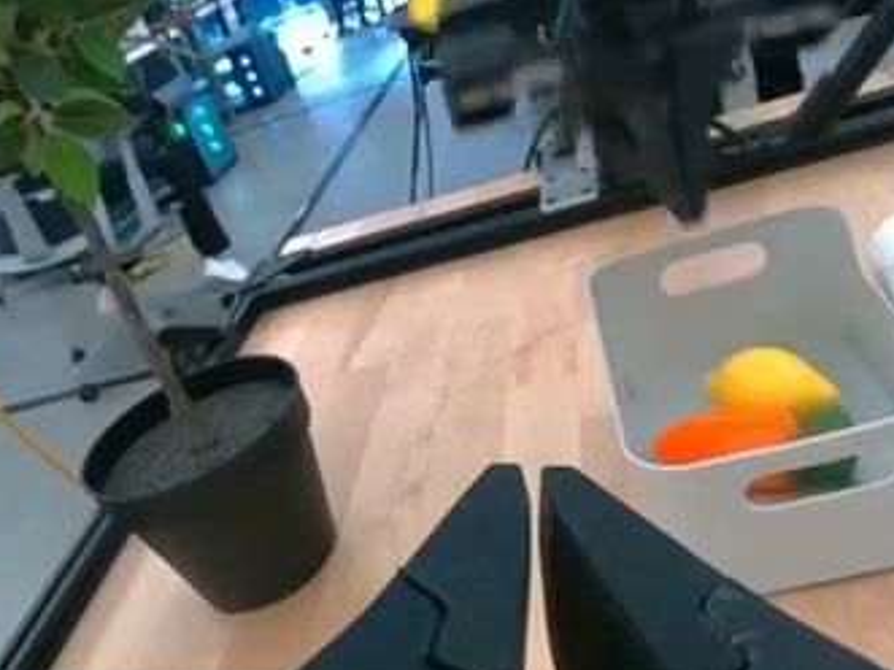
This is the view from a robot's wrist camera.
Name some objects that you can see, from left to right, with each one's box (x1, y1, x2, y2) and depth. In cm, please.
1. orange toy carrot: [654, 405, 797, 492], 40.6 cm
2. yellow toy lemon: [705, 346, 840, 416], 42.6 cm

